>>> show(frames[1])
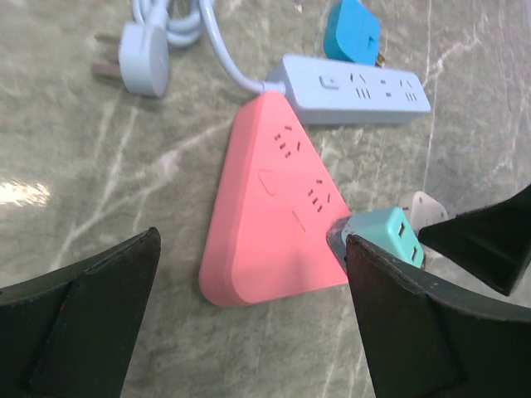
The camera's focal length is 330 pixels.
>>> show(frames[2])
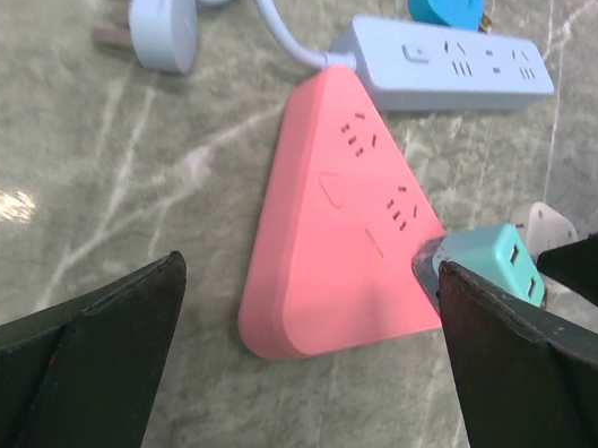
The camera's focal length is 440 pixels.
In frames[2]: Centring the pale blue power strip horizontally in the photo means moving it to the left.
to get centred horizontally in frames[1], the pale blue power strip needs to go left.
